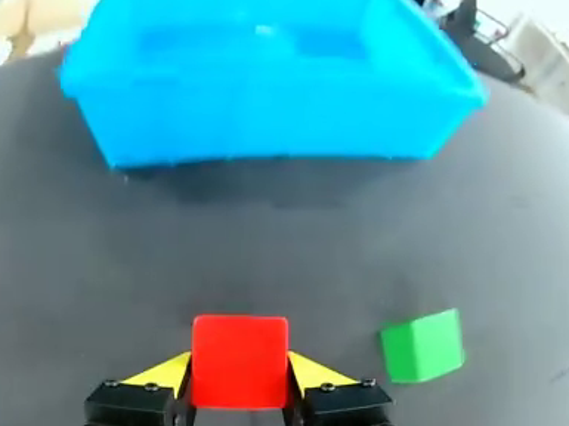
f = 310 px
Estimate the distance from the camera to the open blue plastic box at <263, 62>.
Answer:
Roughly 4.7 inches from the viewpoint.
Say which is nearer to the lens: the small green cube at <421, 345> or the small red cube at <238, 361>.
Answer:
The small red cube is closer to the camera.
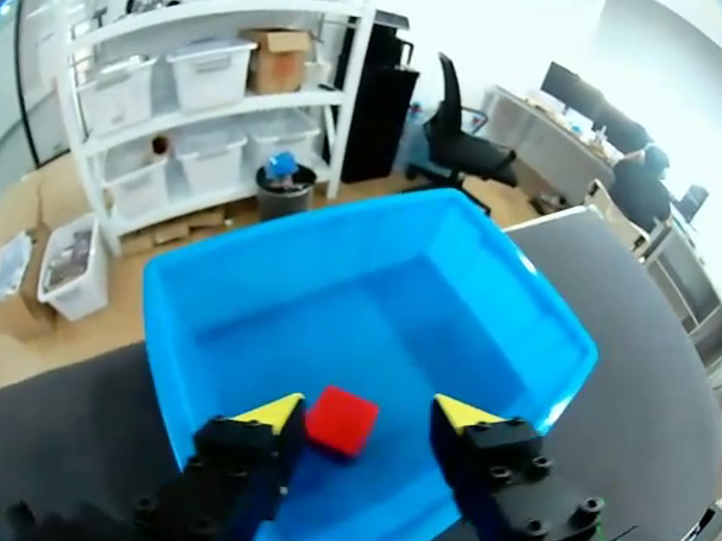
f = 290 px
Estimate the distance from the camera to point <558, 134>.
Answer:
Roughly 84.1 inches from the viewpoint.
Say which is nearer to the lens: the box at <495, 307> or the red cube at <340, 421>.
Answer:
The red cube is closer to the camera.
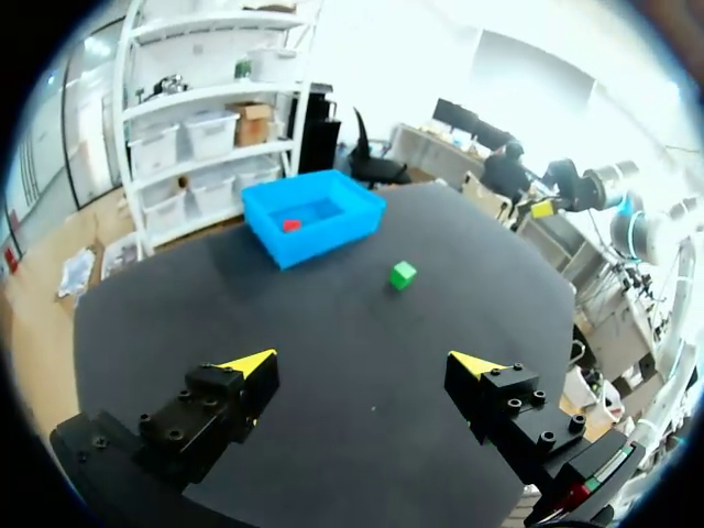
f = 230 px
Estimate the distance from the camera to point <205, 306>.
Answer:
Roughly 10.5 inches from the viewpoint.
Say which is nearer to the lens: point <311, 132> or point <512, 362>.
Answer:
Point <512, 362> is closer to the camera.
